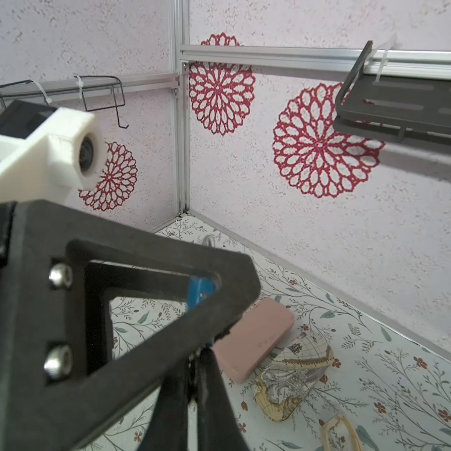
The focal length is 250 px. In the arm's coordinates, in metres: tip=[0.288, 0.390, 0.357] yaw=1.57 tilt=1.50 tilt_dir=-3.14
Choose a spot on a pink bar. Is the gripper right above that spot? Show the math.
Pink bar: pixel (255, 343)
Going straight down, the gripper lands at: (191, 363)
Error right in the image ≈ 0.099 m
Error up in the image ≈ 0.213 m
Image right, in the arm's axes = (cos(yaw), sin(yaw)) = (cos(1.57), sin(1.57)) = (0.001, 1.000)
Image up, in the arm's axes = (-sin(yaw), cos(yaw)) = (-1.000, 0.001)
Move = error right × image right + error up × image up = 0.099 × (0.001, 1.000) + 0.213 × (-1.000, 0.001) = (-0.213, 0.099) m
Goal = tip + move = (0.288, 0.390) + (-0.213, 0.099) = (0.075, 0.489) m
Length of the move = √((-0.213)² + 0.099²) = 0.235 m
Lined up (within 0.02 m)? 0.235 ≥ 0.02, so no
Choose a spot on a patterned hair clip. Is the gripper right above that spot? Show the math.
Patterned hair clip: pixel (292, 380)
Going straight down, the gripper lands at: (191, 363)
Error right in the image ≈ 0.142 m
Error up in the image ≈ 0.153 m (as if seen from straight overhead; perspective puts the point's pixel below the landing spot)
Image right, in the arm's axes = (cos(yaw), sin(yaw)) = (cos(1.57), sin(1.57)) = (0.001, 1.000)
Image up, in the arm's axes = (-sin(yaw), cos(yaw)) = (-1.000, 0.001)
Move = error right × image right + error up × image up = 0.142 × (0.001, 1.000) + 0.153 × (-1.000, 0.001) = (-0.153, 0.142) m
Goal = tip + move = (0.288, 0.390) + (-0.153, 0.142) = (0.135, 0.532) m
Length of the move = √((-0.153)² + 0.142²) = 0.209 m
Lined up (within 0.02 m)? 0.209 ≥ 0.02, so no
